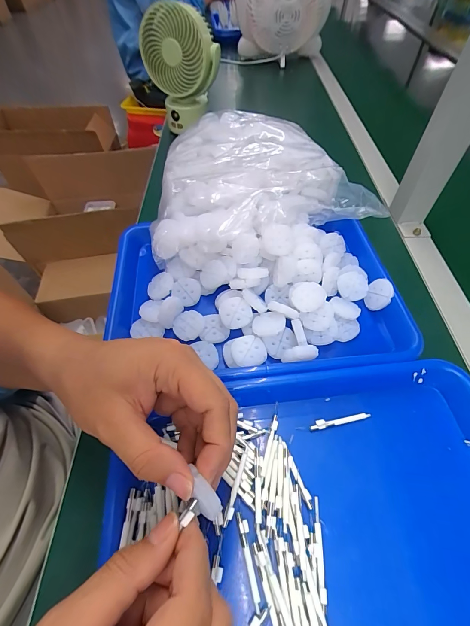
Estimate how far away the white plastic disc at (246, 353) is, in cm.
32.0
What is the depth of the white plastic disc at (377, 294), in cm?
35.8
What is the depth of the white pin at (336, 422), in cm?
28.7
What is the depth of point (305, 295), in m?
0.337
